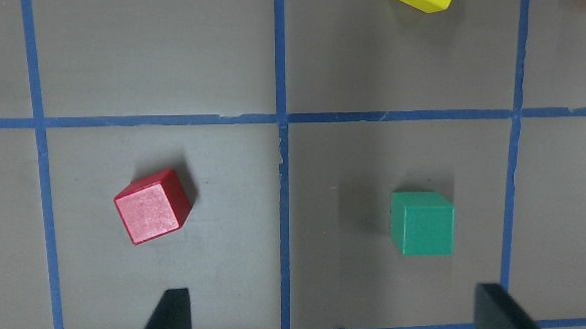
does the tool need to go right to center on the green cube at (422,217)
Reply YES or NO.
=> YES
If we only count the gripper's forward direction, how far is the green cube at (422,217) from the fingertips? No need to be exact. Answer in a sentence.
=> In the gripper's forward direction, the gap from the tips to the green cube at (422,217) measures 11 in.
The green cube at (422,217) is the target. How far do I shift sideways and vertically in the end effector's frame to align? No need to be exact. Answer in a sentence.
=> The sideways and vertical offset from the gripper's axis to the green cube at (422,217) is 4 in to the right and 2 in down.
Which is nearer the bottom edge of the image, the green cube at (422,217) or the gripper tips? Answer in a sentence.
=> The gripper tips are nearer the bottom of the image than the green cube at (422,217).
